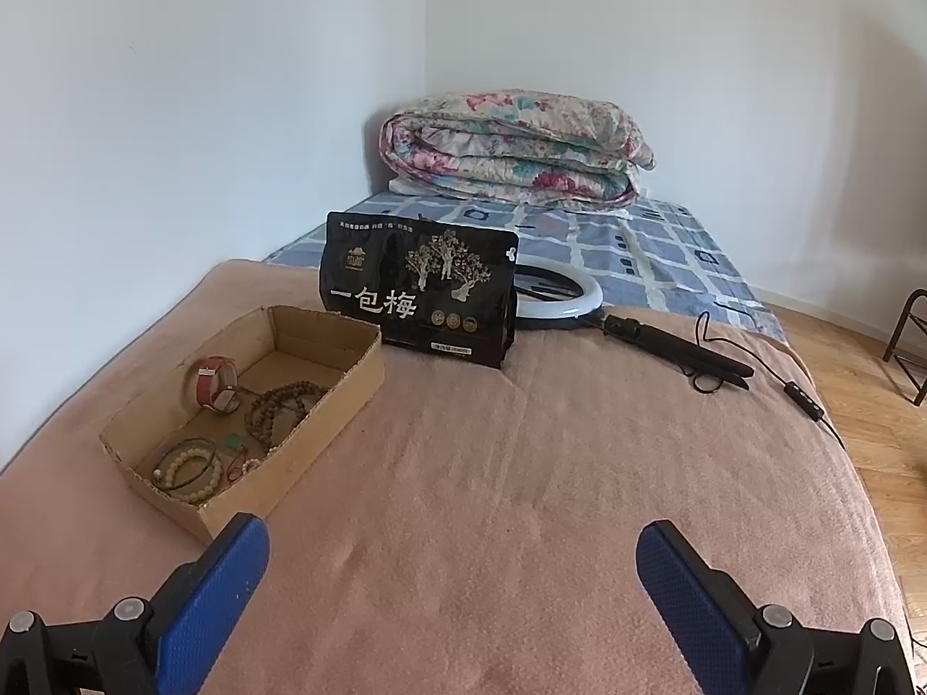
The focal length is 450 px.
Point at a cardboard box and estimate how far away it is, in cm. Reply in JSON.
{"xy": [278, 346], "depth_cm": 50.9}
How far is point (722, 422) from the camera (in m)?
0.43
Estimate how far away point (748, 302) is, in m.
0.72
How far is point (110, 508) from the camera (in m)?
0.32
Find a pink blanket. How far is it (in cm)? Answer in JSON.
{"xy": [451, 643], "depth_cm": 25.4}
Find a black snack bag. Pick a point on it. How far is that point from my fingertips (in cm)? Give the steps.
Where the fingertips would meet: at (451, 509), depth ~ 12.9 cm
Black snack bag: at (435, 284), depth ~ 48.5 cm
Ahead = object depth - fingertip depth = 48.5 - 12.9 = 35.6 cm
Right of the fingertips ~ -1.5 cm
Down from the fingertips ~ -15.0 cm
Straight-line distance = sqrt(ahead**2 + right**2 + down**2) = sqrt(35.6**2 + (-1.5)**2 + (-15.0)**2) = 38.7 cm
